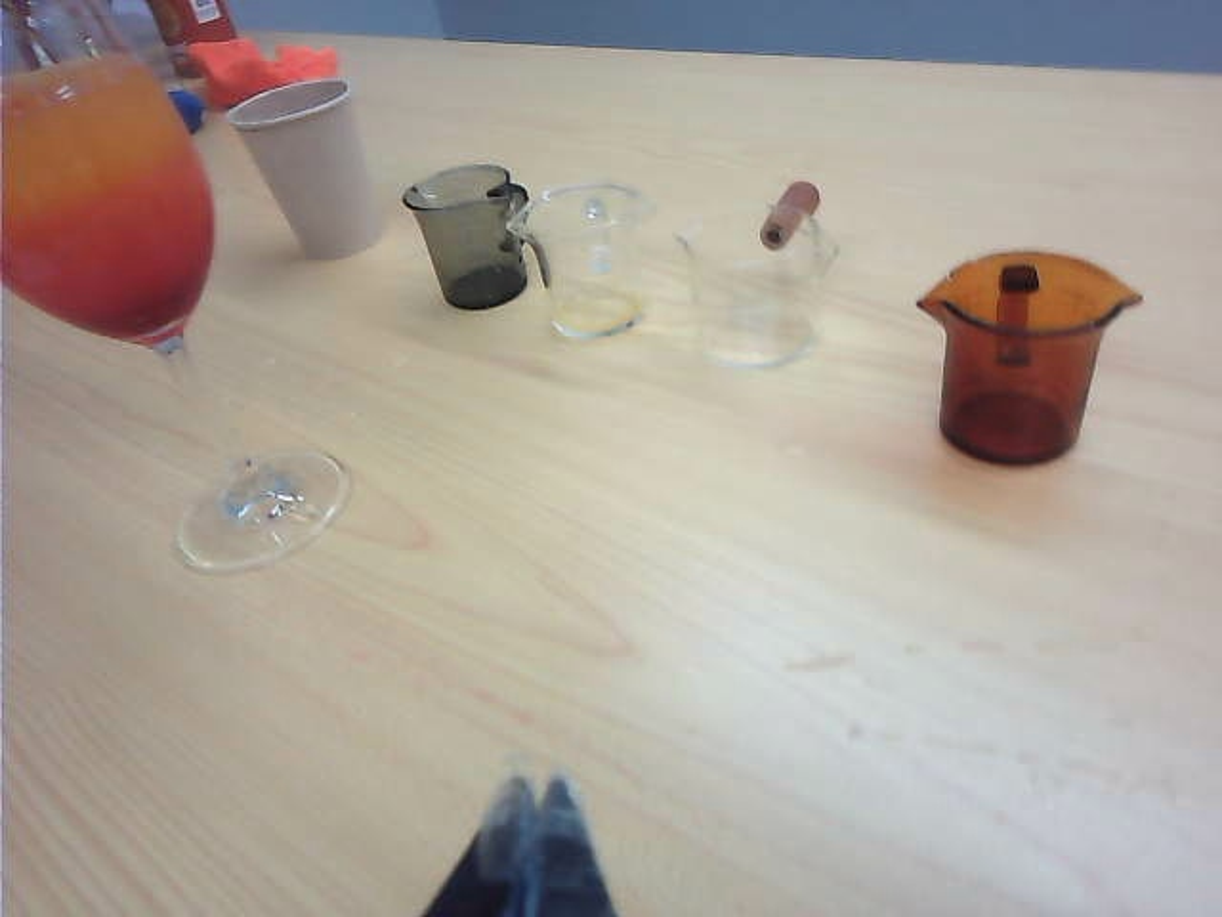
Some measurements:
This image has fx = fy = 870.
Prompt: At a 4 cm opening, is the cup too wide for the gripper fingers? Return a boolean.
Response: true

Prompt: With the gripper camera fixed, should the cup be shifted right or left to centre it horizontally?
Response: right

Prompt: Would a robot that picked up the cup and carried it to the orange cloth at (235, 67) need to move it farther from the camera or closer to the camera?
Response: farther

